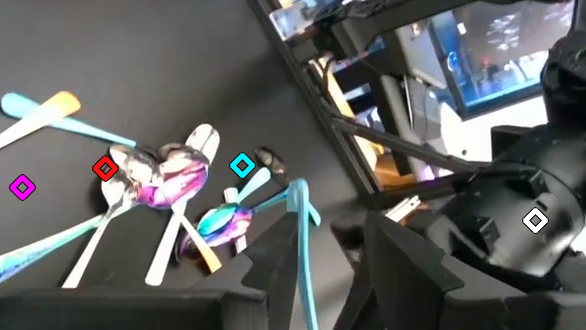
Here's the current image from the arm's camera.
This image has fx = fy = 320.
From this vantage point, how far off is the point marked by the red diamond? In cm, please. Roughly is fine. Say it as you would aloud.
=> Twenty-eight centimetres
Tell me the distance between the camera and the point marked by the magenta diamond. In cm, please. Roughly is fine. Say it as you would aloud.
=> Twenty-three centimetres
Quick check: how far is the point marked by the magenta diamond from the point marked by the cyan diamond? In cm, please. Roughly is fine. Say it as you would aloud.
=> Twenty-three centimetres
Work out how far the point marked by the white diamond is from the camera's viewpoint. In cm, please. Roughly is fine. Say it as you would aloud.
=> Fourteen centimetres
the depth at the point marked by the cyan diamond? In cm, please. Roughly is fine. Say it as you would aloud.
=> Forty-two centimetres
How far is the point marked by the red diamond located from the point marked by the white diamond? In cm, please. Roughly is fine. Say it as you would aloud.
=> Thirty-one centimetres
